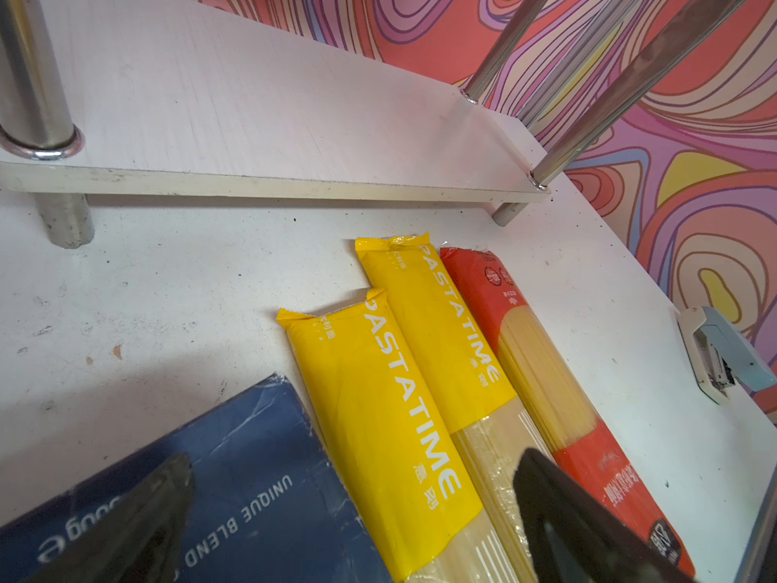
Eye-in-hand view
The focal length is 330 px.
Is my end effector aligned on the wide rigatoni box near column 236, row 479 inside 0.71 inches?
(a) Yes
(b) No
b
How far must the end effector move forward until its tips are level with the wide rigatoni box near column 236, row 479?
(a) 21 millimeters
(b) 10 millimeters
b
